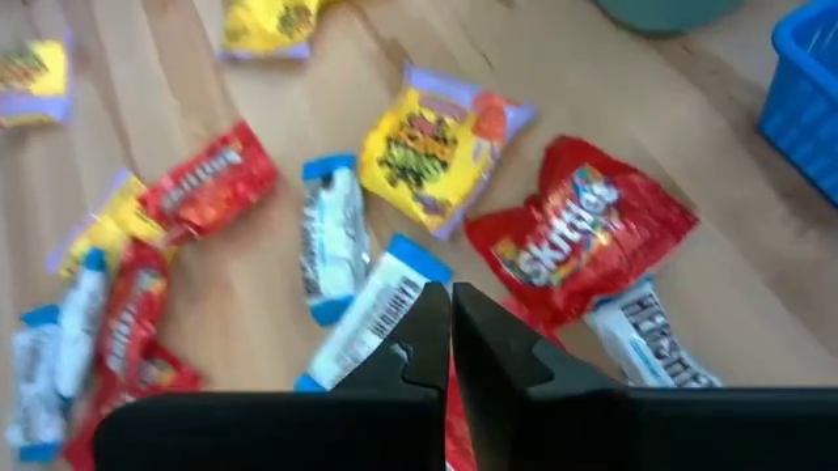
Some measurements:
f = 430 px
Could you tell me the width of the red candy at pixel <571, 246>? No need to be exact. -> About 52 millimetres.
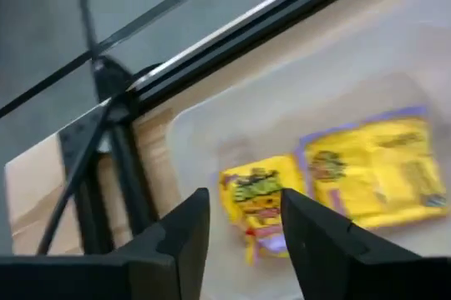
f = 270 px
Could you tell me the width of the yellow candy packet at pixel <367, 165>? No need to be exact. -> About 83 millimetres.
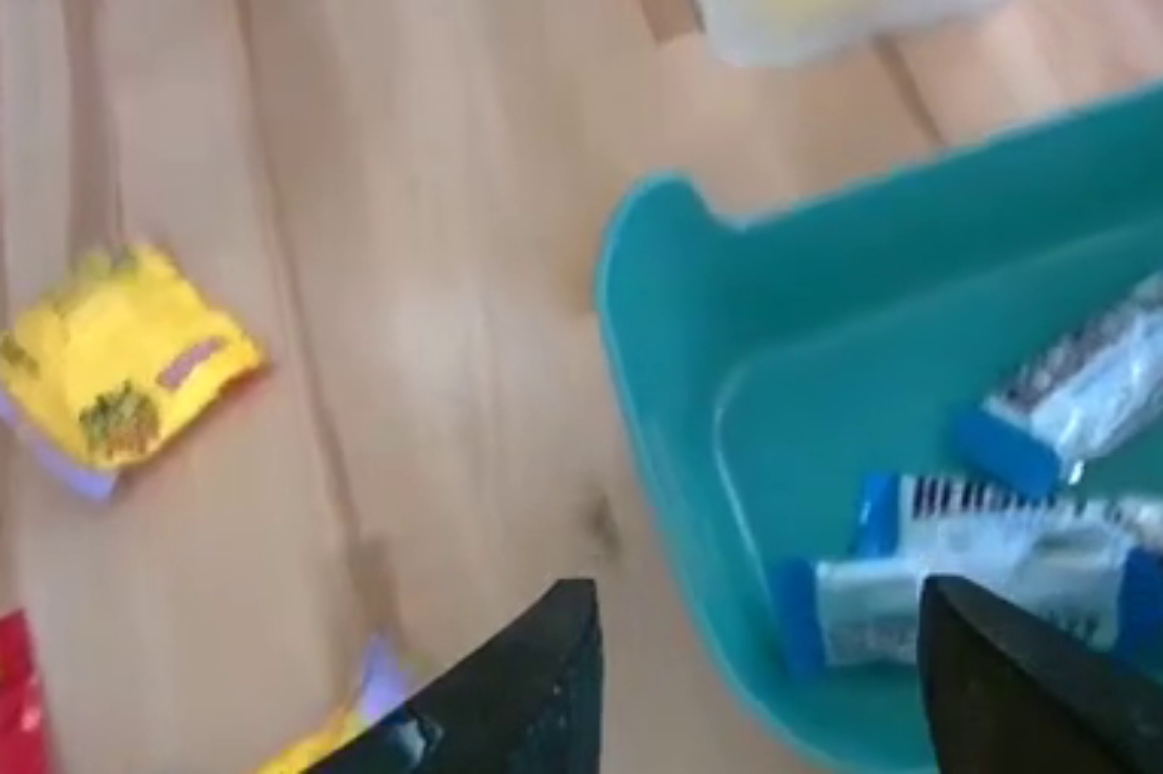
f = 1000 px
Could you tell me the width of the yellow candy at pixel <120, 358>? No need to be exact. -> About 63 millimetres.
